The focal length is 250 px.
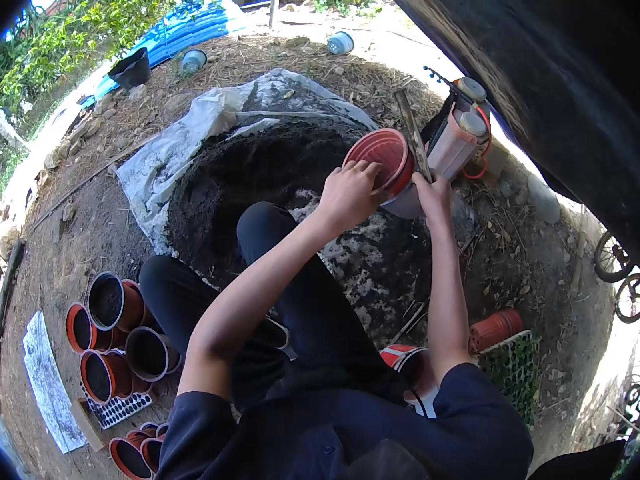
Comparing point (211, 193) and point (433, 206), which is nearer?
point (433, 206)

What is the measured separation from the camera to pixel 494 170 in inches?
41.01

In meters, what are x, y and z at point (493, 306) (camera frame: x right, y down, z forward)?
(0.860, 0.322, 0.968)

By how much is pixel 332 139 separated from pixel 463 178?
716 mm

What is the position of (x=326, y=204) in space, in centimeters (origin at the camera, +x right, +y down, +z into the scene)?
(1.0, -5.4, 37.4)

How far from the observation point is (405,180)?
46.0 centimetres

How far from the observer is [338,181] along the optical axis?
0.389 m

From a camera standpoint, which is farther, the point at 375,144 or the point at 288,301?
the point at 375,144

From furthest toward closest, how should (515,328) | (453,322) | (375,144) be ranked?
(515,328), (375,144), (453,322)

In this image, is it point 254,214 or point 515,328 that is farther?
point 515,328

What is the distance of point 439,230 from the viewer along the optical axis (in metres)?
0.410

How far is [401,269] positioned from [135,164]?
146.0 centimetres

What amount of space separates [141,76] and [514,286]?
2.817 metres

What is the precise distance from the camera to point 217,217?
85.9cm

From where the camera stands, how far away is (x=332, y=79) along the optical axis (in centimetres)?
129.9

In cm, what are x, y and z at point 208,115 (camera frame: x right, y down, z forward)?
(-57.0, -64.3, 106.0)

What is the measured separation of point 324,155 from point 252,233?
2.407 feet

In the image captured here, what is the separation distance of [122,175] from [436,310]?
1515 millimetres

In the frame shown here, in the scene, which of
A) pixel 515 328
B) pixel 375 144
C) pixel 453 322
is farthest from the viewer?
pixel 515 328

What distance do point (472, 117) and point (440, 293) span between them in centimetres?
68.0

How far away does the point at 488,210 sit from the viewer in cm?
107.6

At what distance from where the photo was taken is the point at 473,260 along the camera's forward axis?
1026 millimetres

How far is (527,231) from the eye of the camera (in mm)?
1035
